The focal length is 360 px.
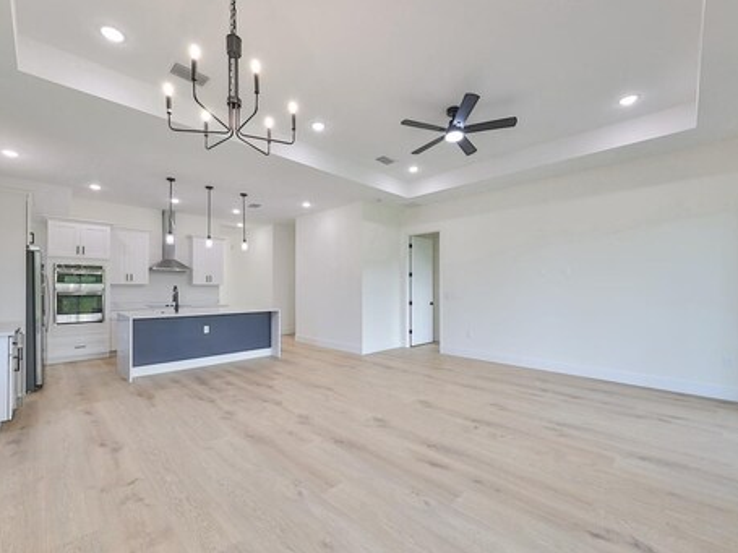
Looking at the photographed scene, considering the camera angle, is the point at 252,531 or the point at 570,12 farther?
the point at 570,12

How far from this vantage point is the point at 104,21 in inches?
96.5

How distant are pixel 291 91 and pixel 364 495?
11.1 feet

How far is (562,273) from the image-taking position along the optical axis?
5.20m

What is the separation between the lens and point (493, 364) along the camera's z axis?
5.76 m

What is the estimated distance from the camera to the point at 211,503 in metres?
2.04

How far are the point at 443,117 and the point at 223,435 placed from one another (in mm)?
3821

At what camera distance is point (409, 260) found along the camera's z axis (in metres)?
7.34

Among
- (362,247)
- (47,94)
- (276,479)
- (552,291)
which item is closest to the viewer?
(276,479)

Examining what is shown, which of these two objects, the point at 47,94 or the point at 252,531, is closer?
the point at 252,531

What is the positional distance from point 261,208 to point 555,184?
5.22 meters

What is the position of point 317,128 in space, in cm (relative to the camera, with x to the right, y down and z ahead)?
(-62, -174, 419)

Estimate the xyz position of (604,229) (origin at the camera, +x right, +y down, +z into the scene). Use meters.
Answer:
(3.12, -0.63, 4.85)

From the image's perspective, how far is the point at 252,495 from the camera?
212 cm

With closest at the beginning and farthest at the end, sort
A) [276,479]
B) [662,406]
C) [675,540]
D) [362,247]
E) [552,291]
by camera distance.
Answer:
[675,540], [276,479], [662,406], [552,291], [362,247]

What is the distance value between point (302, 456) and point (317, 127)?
11.3 feet

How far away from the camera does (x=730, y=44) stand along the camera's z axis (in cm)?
242

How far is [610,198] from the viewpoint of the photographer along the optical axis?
4817 mm

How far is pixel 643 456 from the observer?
8.83ft

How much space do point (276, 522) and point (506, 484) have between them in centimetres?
144

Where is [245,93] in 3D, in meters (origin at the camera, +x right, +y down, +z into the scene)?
(-1.19, -1.76, 3.40)

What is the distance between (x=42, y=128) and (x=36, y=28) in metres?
1.40
